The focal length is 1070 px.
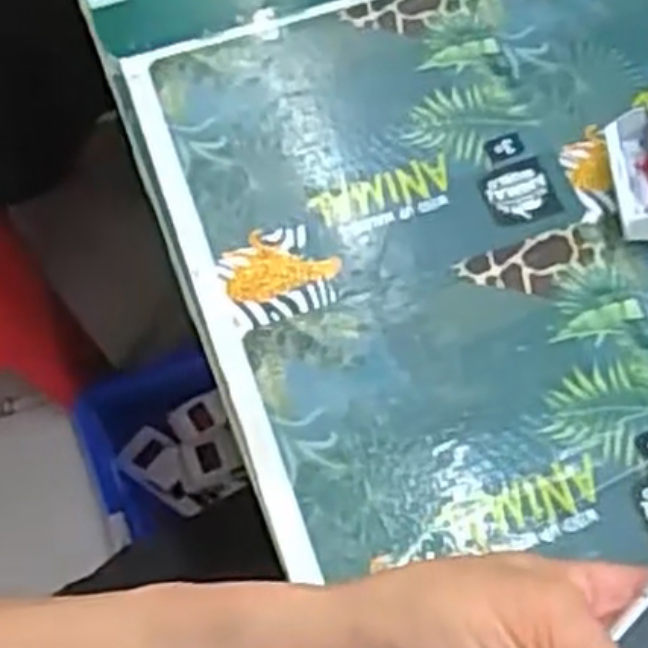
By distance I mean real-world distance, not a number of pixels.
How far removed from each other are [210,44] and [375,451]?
0.200m

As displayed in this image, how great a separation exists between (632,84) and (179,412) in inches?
31.36

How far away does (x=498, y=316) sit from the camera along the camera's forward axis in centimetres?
40.0

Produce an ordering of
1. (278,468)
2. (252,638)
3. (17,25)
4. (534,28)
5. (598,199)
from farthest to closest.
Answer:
(17,25)
(534,28)
(598,199)
(278,468)
(252,638)

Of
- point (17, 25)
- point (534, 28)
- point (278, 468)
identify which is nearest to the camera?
point (278, 468)

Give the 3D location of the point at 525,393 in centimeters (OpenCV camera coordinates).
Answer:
(7.3, 2.5, 38.3)

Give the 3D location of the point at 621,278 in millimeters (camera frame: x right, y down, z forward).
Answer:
(114, -18, 403)

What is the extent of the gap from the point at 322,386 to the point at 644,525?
0.124 m

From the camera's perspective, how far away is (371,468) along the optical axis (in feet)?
1.240

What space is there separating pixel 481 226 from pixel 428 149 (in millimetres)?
42

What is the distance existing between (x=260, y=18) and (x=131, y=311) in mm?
756

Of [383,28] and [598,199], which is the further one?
[383,28]

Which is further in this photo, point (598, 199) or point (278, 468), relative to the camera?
point (598, 199)

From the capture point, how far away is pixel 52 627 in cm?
31.7

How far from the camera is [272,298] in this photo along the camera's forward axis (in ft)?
1.348

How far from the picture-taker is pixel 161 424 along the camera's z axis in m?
1.170

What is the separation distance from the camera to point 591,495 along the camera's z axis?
0.365 m

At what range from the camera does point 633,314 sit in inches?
15.57

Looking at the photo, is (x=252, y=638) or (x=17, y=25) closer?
(x=252, y=638)

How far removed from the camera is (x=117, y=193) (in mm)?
1116

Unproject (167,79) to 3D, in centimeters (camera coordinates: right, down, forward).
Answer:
(-6.5, -10.3, 46.4)

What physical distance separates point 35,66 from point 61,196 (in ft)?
0.772

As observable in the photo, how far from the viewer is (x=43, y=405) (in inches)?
47.83
